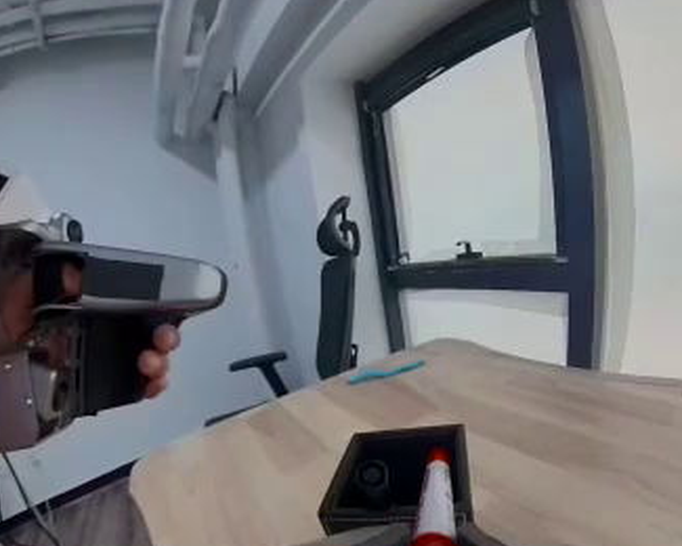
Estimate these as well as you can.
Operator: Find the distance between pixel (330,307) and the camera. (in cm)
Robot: 109.1
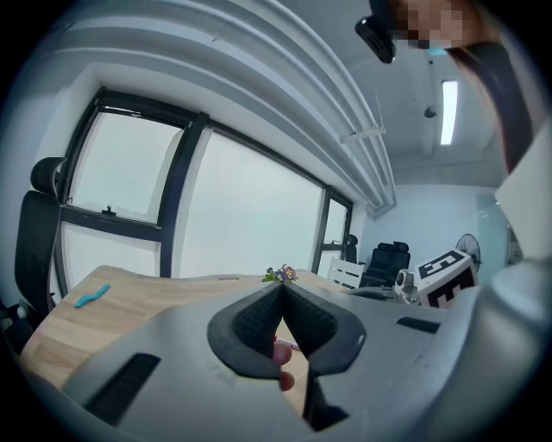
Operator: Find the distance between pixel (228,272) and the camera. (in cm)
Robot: 103.6
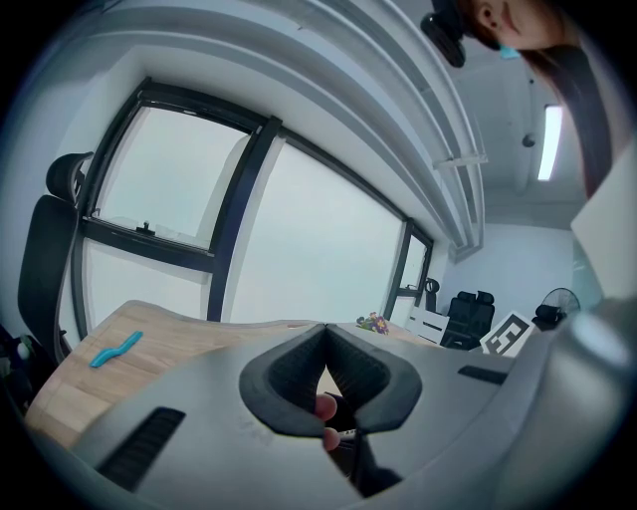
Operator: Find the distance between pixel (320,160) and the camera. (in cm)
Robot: 96.6
